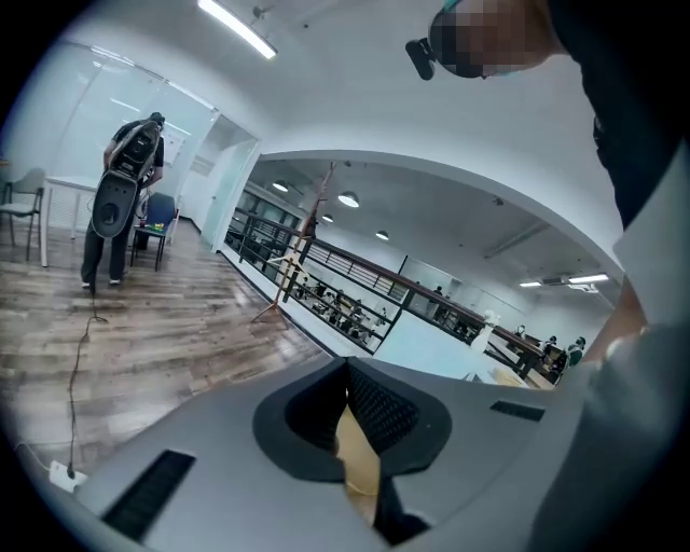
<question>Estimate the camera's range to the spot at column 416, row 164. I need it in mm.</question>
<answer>1393mm, roughly.</answer>
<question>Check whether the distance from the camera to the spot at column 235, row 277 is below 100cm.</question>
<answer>no</answer>
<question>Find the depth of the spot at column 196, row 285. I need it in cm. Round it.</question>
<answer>Approximately 144cm.</answer>
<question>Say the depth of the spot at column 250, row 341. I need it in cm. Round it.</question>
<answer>Approximately 118cm.</answer>
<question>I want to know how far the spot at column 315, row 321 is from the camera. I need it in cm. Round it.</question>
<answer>The camera is 187cm from the spot at column 315, row 321.</answer>
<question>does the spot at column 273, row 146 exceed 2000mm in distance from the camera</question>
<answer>yes</answer>
